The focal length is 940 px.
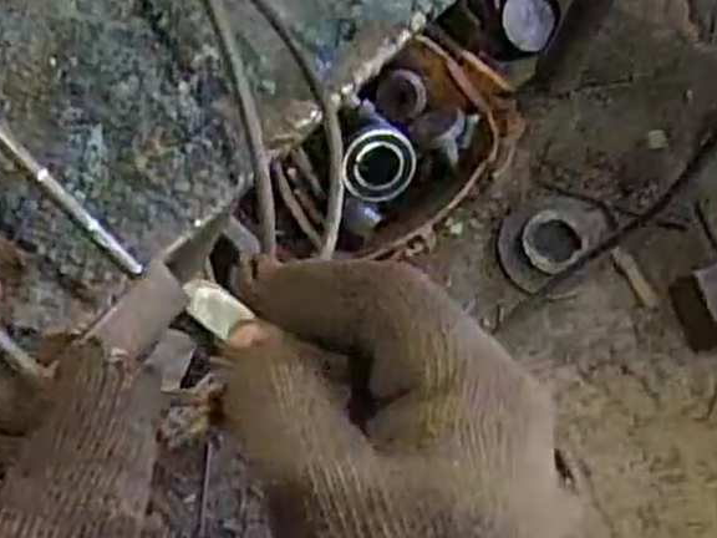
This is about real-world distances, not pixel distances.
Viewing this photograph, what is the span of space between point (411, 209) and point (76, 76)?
772 millimetres

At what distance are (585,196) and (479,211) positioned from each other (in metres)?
0.142

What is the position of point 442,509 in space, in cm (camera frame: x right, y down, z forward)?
(2.1, 5.9, 22.9)

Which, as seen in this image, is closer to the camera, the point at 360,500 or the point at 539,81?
the point at 360,500

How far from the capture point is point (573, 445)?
1.187 m

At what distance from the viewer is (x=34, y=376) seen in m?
0.243

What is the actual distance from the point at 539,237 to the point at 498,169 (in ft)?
0.347

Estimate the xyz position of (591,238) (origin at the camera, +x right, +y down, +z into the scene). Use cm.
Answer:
(30.7, -4.0, 123.3)

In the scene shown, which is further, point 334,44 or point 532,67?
point 532,67

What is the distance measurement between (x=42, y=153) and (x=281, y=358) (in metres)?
0.154

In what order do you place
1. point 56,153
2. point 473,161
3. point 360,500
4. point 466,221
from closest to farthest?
point 360,500 < point 56,153 < point 473,161 < point 466,221

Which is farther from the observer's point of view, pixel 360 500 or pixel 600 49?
pixel 600 49

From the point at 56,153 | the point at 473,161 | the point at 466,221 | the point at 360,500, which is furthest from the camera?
the point at 466,221

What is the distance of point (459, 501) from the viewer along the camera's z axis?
23.0 centimetres

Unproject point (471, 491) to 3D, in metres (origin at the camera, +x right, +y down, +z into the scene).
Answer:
(0.028, 0.055, 0.231)

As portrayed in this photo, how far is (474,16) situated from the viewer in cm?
120.3

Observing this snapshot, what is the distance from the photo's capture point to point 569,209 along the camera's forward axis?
1239 mm

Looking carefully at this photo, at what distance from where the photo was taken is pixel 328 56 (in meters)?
0.364

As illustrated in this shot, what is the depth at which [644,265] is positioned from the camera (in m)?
1.220

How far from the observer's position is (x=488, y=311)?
1.256 m

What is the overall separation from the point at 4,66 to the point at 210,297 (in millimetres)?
159

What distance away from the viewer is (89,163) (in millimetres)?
350

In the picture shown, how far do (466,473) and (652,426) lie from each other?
105.2 cm
